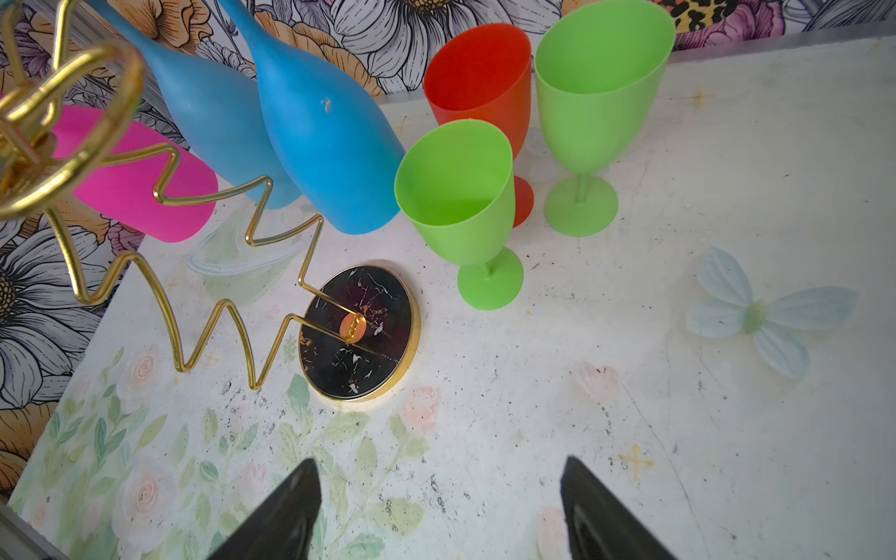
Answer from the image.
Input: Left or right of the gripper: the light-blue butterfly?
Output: Measured against the claw, the light-blue butterfly lies right.
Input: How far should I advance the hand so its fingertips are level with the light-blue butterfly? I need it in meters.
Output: Projected onto the approach axis, the distance from the fingertips to the light-blue butterfly comes to 0.163 m.
